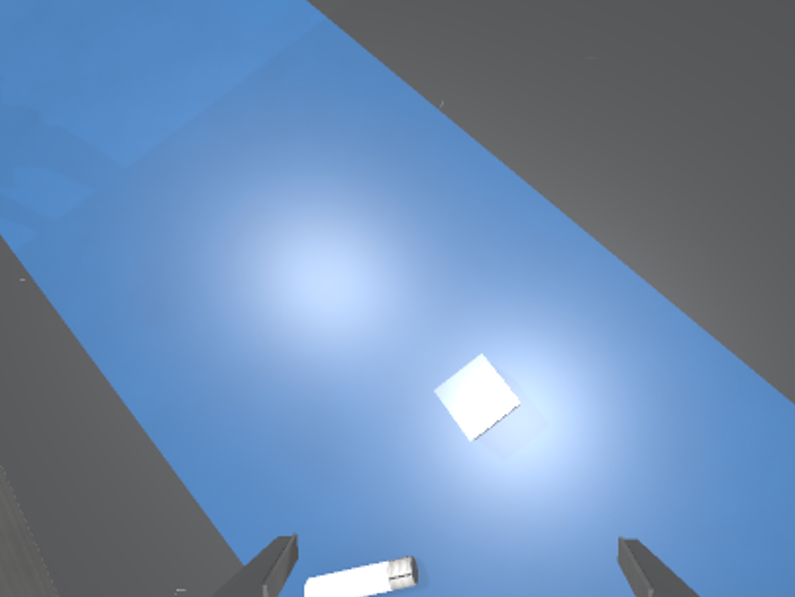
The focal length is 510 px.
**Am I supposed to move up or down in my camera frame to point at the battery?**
Down.

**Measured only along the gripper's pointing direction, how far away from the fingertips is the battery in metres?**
0.089 meters.

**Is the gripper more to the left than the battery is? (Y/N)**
N.

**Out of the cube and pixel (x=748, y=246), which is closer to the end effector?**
The cube.

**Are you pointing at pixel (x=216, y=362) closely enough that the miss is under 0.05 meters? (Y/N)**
N.

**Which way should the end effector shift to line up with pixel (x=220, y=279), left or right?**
Left.

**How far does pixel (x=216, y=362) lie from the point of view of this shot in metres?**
0.240 meters.

